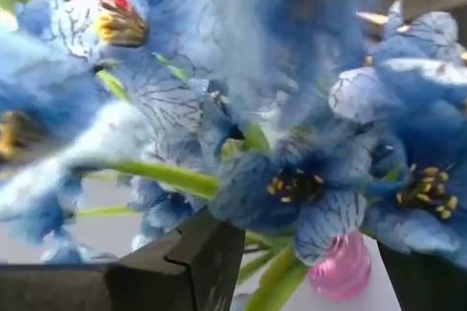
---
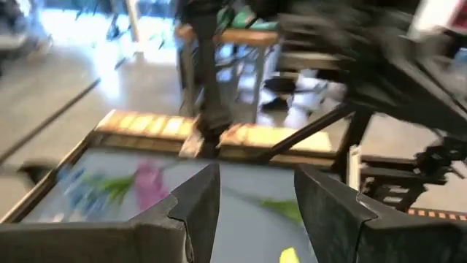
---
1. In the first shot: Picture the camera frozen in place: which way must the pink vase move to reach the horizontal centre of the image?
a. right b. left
b
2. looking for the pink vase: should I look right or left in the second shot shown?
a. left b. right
a
